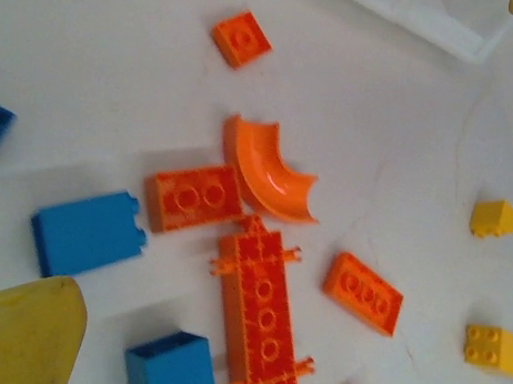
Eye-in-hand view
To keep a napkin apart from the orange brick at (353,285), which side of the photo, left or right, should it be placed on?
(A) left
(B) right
A
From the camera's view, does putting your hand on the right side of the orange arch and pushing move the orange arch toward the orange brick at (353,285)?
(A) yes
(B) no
B
